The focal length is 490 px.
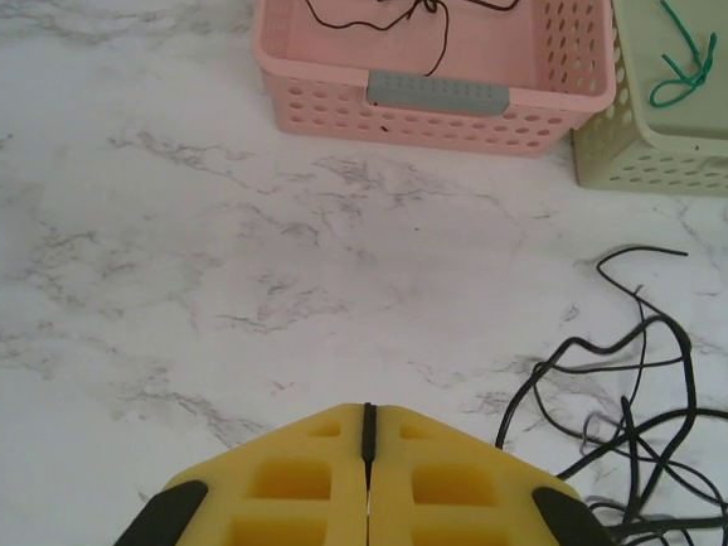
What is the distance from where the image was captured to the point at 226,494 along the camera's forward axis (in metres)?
0.06

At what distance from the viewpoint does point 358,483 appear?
0.07 m

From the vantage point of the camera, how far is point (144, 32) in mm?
361

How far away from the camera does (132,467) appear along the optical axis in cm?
27.9

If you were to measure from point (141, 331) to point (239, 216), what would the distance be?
9.5 cm

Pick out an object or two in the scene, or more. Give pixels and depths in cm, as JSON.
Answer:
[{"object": "marble table", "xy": [154, 269], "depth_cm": 31.3}]

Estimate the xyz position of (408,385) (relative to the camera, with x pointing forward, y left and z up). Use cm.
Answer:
(30.7, -2.8, -7.0)

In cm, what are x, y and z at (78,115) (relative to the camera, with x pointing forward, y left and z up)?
(33.8, 19.7, 10.8)

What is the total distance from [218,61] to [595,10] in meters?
0.26

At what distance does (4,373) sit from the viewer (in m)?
0.29

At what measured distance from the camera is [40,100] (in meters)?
0.34

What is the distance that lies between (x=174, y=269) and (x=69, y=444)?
117 millimetres

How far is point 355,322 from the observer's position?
0.32 m

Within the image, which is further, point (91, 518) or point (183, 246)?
point (183, 246)

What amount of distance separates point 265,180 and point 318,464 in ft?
0.94

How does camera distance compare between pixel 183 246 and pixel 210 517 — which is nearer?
pixel 210 517

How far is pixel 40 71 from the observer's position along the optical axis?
34.5 centimetres

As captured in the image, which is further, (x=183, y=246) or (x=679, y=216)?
(x=679, y=216)
